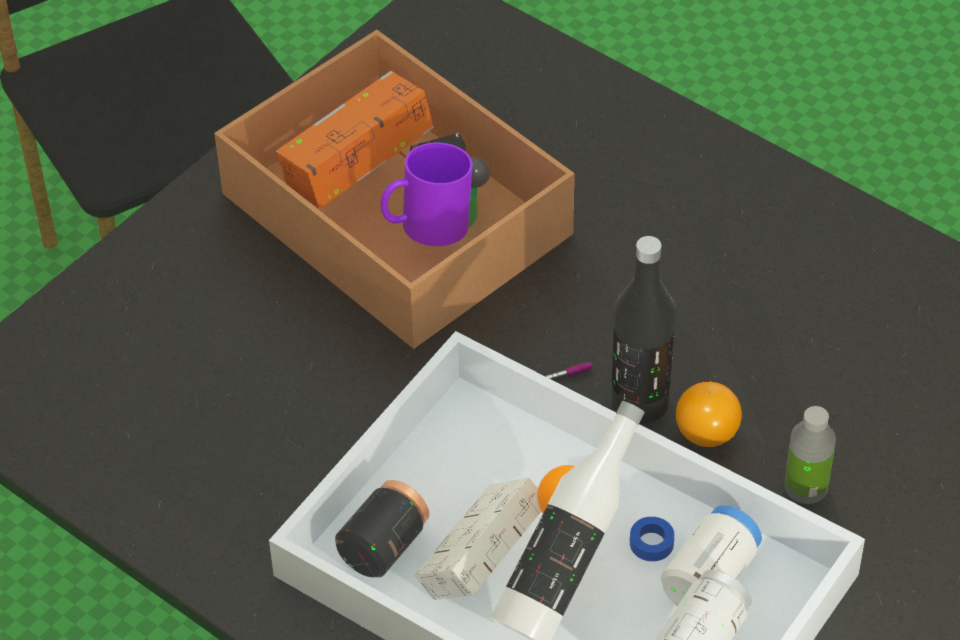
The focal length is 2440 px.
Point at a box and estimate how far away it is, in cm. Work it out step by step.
Location: (355, 139)
Endpoints: (289, 185), (423, 91)
Apparent size = sqrt((423 - 289)^2 + (185 - 91)^2) = 164 px
Actual size: about 22.5 cm
Depth = focal length * actual size / apparent size = 2440 * 22.5 / 164 = 334.8 cm
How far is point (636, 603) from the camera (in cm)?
298.3
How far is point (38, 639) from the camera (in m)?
4.06
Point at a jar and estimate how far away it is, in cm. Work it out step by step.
Location: (713, 550)
Endpoints: (686, 541), (736, 578)
Apparent size = sqrt((736 - 686)^2 + (578 - 541)^2) = 62 px
Actual size: about 7.4 cm
Depth = focal length * actual size / apparent size = 2440 * 7.4 / 62 = 291.2 cm
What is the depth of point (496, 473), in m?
3.12
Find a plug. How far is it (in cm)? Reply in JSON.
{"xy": [571, 370], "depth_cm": 321.6}
